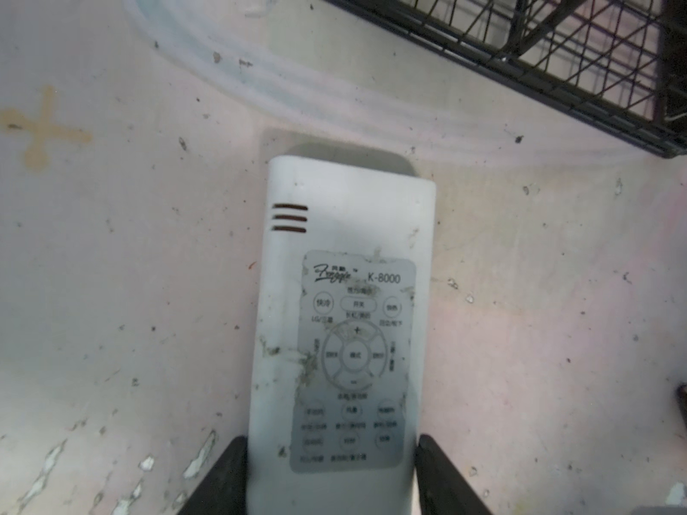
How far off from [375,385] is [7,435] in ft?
0.355

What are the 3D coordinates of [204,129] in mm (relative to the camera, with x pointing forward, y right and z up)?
(93, -45, 38)

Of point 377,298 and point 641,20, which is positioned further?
point 641,20

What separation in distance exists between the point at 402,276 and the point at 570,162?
3.51 inches

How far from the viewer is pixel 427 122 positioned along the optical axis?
0.362 feet

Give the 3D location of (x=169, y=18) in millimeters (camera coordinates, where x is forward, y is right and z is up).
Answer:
(93, -54, 69)

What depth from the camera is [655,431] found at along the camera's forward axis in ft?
0.414

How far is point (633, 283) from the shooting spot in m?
0.127

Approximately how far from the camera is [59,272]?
0.081 meters

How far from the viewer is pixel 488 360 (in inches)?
4.31

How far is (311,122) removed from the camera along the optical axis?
10.1 centimetres

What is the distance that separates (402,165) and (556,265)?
0.073m

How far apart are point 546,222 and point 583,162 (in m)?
0.029

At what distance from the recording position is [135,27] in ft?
0.298

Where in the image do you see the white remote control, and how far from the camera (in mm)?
(347, 223), 89 mm

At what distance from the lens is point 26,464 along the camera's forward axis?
0.248 ft

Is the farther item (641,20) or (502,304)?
(641,20)
